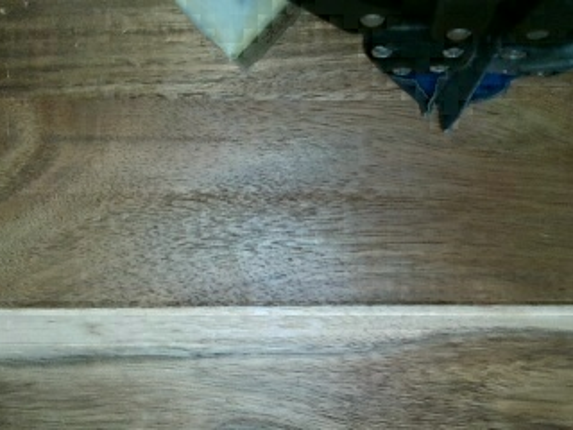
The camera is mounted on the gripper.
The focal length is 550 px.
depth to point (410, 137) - 7.4 in.
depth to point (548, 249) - 7.6 in.
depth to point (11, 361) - 8.2 in.
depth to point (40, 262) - 7.9 in.
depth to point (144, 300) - 7.9 in.
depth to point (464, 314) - 7.8 in.
